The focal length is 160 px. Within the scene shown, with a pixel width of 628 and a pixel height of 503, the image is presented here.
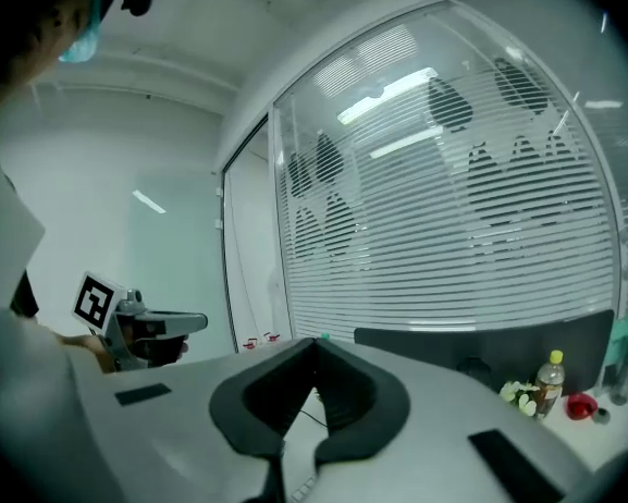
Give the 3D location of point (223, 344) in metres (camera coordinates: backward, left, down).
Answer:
(-1.262, 0.820, 0.832)

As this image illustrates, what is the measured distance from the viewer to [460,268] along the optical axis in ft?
1.16

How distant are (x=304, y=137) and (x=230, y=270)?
4.097 ft

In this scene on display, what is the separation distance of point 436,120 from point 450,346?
675 mm

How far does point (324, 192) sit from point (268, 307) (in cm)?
158.4

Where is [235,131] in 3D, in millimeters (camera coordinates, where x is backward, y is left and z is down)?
(-1269, 737, -1123)

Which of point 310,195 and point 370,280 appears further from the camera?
point 310,195

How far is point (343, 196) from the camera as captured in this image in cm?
62.6

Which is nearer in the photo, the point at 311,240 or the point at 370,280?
the point at 370,280

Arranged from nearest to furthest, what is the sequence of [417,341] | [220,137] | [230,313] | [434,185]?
[417,341] → [434,185] → [230,313] → [220,137]

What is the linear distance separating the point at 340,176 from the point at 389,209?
0.26m

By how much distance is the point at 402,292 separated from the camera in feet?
1.51

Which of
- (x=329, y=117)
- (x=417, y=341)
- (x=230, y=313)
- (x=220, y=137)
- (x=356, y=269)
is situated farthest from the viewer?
(x=220, y=137)

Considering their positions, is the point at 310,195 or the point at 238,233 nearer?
the point at 310,195

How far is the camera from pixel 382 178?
1.694 ft

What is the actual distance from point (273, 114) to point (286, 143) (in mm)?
287

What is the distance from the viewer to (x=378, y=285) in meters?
0.51

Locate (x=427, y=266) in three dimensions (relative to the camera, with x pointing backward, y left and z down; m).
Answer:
(-0.417, -0.327, 0.041)

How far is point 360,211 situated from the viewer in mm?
574

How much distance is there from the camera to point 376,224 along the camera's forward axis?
20.99 inches

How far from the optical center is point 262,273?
187.6 centimetres

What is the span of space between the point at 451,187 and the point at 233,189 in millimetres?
2011

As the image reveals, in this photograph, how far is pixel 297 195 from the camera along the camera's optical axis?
0.79 metres
